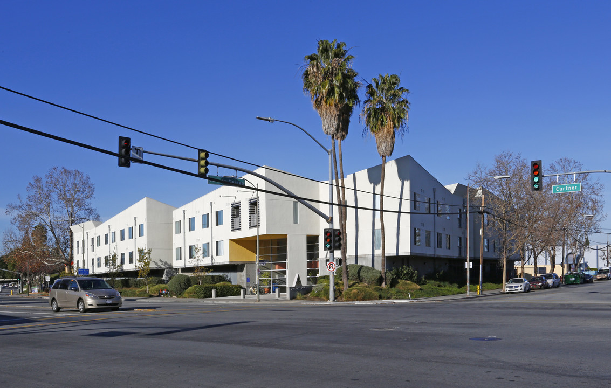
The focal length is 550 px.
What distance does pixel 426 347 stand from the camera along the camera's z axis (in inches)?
461

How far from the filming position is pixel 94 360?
1079 centimetres

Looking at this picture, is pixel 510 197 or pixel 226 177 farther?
pixel 510 197

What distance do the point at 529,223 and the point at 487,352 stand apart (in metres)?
44.9

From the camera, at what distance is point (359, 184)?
1937 inches

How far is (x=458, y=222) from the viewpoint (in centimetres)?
5838

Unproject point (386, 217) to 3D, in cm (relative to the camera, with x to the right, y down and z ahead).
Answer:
(703, 204, 4819)

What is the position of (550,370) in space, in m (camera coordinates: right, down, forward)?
(3.89, 2.80, 8.79)

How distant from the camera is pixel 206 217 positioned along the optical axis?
6022 cm

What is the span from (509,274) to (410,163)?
122ft

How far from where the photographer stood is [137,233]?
7038cm

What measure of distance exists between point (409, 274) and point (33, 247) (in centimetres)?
5633

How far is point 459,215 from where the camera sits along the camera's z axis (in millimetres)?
58500

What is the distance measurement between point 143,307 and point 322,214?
1136 cm

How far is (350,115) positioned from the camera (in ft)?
129

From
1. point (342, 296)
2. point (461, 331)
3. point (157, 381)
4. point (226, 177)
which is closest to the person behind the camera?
point (157, 381)

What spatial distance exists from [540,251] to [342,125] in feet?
116

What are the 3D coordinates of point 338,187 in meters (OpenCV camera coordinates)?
(2.38, -0.48, 39.44)

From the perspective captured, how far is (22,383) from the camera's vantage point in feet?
28.1

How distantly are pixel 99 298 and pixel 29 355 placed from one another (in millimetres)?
14566

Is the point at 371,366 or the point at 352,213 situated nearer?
the point at 371,366

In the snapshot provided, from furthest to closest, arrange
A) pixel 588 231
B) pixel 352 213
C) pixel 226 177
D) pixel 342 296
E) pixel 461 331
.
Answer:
pixel 588 231 → pixel 352 213 → pixel 342 296 → pixel 226 177 → pixel 461 331

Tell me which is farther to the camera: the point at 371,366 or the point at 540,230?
the point at 540,230
